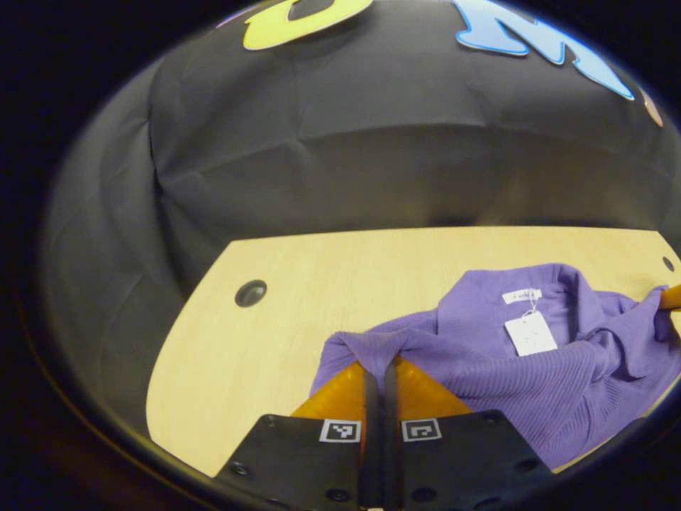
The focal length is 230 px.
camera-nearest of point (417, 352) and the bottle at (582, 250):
Not found
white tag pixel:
(530, 333)
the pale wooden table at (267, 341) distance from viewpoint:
0.26 meters
